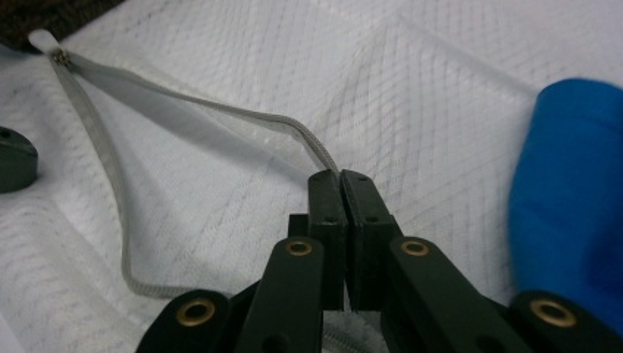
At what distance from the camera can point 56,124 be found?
12.9cm

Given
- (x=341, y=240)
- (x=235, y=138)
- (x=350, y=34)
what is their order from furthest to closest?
(x=350, y=34) > (x=235, y=138) > (x=341, y=240)

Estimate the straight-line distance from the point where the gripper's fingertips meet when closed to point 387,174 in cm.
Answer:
2.6

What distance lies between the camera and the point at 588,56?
0.155 metres

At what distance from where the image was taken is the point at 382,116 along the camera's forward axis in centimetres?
14.0

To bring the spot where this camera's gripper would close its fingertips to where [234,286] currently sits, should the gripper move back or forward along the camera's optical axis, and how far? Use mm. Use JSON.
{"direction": "back", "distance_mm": 25}

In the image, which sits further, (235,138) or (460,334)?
(235,138)

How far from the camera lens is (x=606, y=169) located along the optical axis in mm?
95

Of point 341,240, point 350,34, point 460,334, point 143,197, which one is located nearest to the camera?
point 460,334

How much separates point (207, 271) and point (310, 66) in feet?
0.355

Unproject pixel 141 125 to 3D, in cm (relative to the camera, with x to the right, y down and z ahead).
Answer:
(-7.4, -2.2, 14.0)

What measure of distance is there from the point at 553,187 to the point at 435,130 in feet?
0.168

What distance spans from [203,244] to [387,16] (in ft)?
0.483

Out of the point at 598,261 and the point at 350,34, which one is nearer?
the point at 598,261

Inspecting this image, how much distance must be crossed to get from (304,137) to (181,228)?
0.056 meters

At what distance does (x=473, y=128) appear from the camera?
5.33 inches

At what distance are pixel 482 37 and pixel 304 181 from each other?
129mm

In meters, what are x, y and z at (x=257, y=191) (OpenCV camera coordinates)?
(-0.017, 0.005, 0.104)

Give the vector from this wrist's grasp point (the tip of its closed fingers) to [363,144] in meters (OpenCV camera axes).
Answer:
(0.013, -0.020, 0.020)

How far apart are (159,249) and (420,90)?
0.125m

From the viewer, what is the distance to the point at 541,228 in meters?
0.088

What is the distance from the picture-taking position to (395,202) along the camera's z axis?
0.392 ft

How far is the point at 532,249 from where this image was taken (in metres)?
0.086

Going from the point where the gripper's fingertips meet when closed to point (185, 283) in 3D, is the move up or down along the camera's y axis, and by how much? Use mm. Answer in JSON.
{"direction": "down", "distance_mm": 23}

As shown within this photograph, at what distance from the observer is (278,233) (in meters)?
0.095

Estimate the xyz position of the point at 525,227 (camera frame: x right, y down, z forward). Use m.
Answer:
(0.060, 0.014, 0.089)

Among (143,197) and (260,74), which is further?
(260,74)
